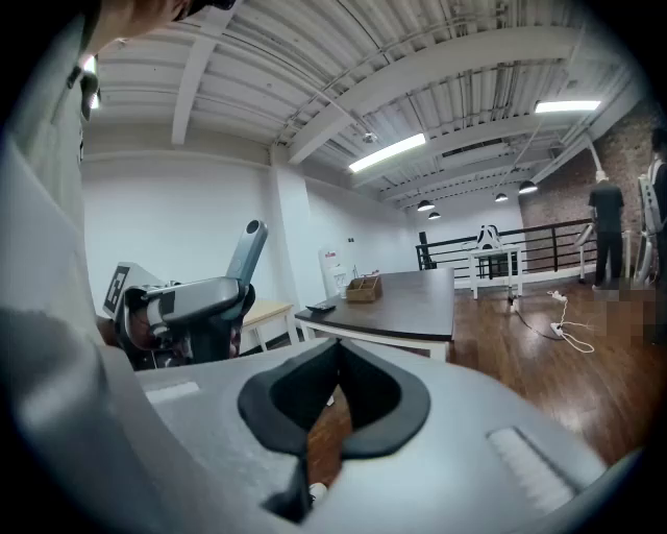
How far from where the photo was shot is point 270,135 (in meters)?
1.782

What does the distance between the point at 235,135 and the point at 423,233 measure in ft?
14.120

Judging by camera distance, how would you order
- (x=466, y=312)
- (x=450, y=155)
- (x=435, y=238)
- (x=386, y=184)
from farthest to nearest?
(x=435, y=238)
(x=386, y=184)
(x=450, y=155)
(x=466, y=312)

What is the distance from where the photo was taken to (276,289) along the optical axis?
2041 mm

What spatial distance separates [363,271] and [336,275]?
1.213 metres

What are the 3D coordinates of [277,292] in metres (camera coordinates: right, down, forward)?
(-0.816, 0.408, 2.050)

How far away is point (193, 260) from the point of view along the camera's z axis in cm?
134.1

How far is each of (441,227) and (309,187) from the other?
14.661 feet

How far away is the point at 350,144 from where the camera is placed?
2308 mm

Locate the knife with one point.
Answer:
(248,251)

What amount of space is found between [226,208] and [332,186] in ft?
6.770

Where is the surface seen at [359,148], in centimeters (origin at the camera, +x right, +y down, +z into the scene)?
(38.9, -205.3, 245.2)

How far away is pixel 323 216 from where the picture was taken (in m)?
2.830

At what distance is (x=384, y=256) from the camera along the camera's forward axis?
4427 millimetres

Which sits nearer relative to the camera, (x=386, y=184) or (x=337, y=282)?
(x=337, y=282)

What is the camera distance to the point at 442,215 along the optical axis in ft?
14.952

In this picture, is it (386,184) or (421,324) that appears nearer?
(421,324)

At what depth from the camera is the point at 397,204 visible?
5.529m
